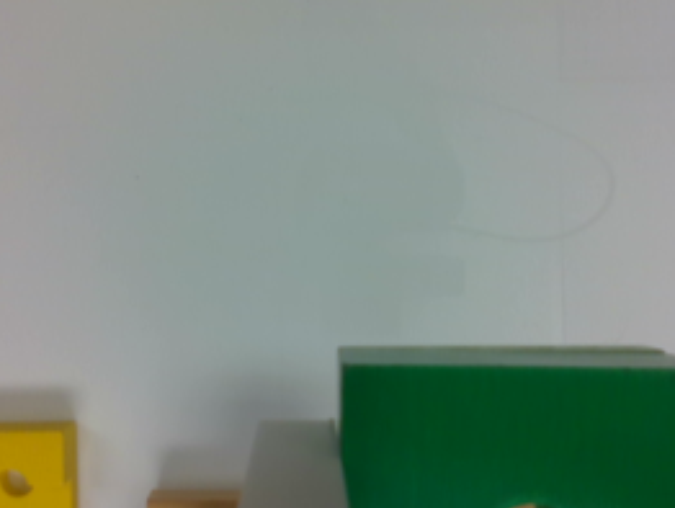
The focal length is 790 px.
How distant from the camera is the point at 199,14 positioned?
36.0cm

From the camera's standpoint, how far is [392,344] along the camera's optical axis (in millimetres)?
371

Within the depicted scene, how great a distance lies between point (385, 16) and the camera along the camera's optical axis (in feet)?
1.19

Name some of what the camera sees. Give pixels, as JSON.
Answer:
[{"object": "green block", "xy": [526, 442]}]

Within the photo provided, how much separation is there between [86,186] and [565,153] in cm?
22.2

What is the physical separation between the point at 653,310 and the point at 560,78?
0.380 ft

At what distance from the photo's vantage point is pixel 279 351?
1.213 feet

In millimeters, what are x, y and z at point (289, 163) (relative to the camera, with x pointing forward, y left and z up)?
(365, 22, 42)

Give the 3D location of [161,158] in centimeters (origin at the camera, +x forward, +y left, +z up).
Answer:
(36.3, 8.2, 4.4)

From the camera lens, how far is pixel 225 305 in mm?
368

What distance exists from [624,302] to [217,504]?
207 mm

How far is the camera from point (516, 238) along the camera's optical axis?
0.37m

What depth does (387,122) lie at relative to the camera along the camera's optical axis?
0.36 meters

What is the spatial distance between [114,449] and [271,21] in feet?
0.69

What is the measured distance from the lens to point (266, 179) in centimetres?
36.5
